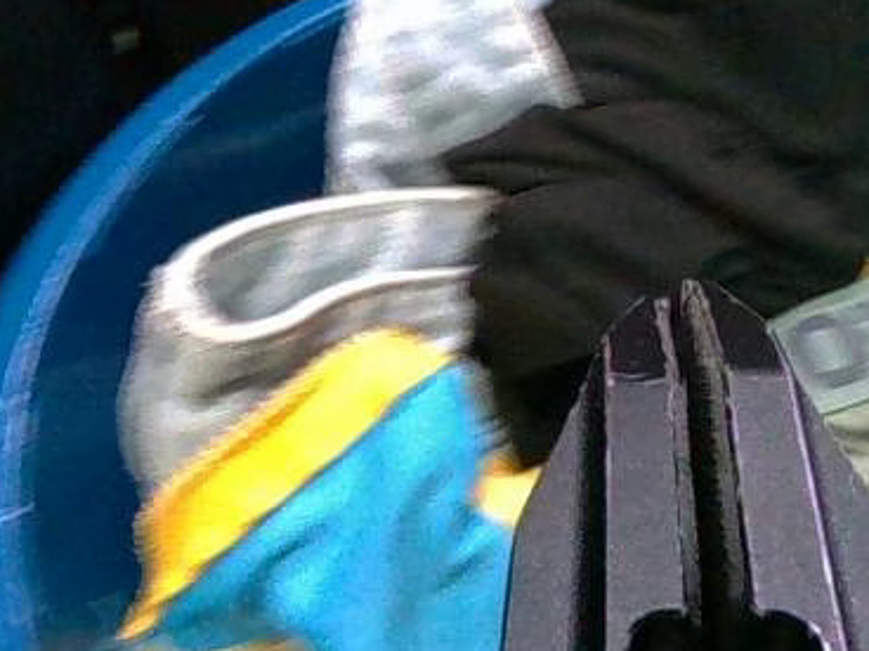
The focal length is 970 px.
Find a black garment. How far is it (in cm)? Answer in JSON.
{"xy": [742, 88], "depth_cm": 26.7}
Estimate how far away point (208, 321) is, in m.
0.184
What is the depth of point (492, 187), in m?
0.244
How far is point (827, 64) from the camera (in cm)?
26.4
